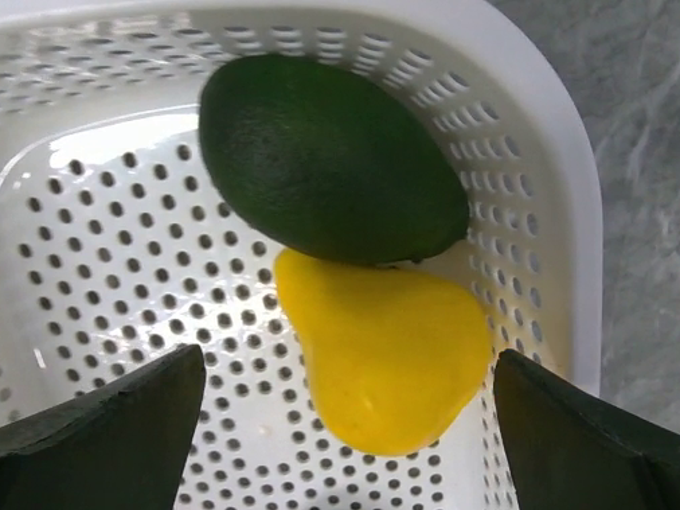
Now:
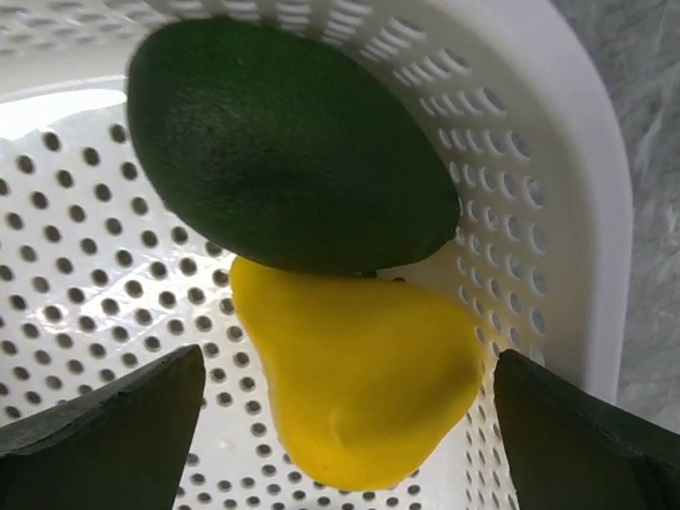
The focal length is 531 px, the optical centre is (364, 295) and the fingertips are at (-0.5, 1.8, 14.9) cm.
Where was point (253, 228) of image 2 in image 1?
[298, 218]
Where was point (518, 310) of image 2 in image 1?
[519, 291]
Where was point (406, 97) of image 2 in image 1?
[422, 117]
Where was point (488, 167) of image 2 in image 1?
[490, 171]
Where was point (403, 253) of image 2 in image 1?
[422, 245]
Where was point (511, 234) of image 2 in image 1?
[510, 225]
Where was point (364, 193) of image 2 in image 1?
[387, 189]
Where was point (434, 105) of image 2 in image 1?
[445, 123]
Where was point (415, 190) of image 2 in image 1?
[430, 190]
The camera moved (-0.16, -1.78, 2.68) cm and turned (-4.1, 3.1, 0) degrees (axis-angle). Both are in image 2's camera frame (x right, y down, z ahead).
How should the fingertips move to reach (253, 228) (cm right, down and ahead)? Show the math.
Match in image 1: (298, 218)
Lens distortion: small
With the camera's turn undone = (298, 218) rotated by (4.1, -3.1, 0) degrees = (268, 178)
Disparity in y = 178 - 228 = -50 px
Pixels from centre = 178 - 295 = -117 px
Depth = (focal length * move down - pixels from centre * move ahead) / disparity = (531 * (-1.78) - (-117) * 2.68) / (-50) = (-945.18 - (-313.56)) / (-50) = -631.62 / (-50) = 12.6 cm
Right of the camera = (x - centre x) * depth / focal length = (253 - 364) * 12.6 / 531 = -2.6 cm
Down from the camera = (y - centre y) * depth / focal length = (228 - 295) * 12.6 / 531 = -1.6 cm
From the fingertips = (right, down, depth) - fingertips = (-2.6, -1.6, 12.6) - (-0.5, 1.8, 14.9) = (-2.1, -3.4, -2.3) cm
Between the fingers? no
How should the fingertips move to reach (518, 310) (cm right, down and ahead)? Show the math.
Match in image 1: (519, 291)
Lens distortion: small
With the camera's turn undone = (519, 291) rotated by (4.1, -3.1, 0) degrees = (489, 253)
Disparity in y = 253 - 310 = -57 px
Pixels from centre = 253 - 295 = -42 px
Depth = (focal length * move down - pixels from centre * move ahead) / disparity = (531 * (-1.78) - (-42) * 2.68) / (-57) = (-945.18 - (-112.56)) / (-57) = -832.62 / (-57) = 14.6 cm
Right of the camera = (x - centre x) * depth / focal length = (518 - 364) * 14.6 / 531 = 4.2 cm
Down from the camera = (y - centre y) * depth / focal length = (310 - 295) * 14.6 / 531 = 0.4 cm
From the fingertips = (right, down, depth) - fingertips = (4.2, 0.4, 14.6) - (-0.5, 1.8, 14.9) = (4.7, -1.4, -0.3) cm
Between the fingers? maybe
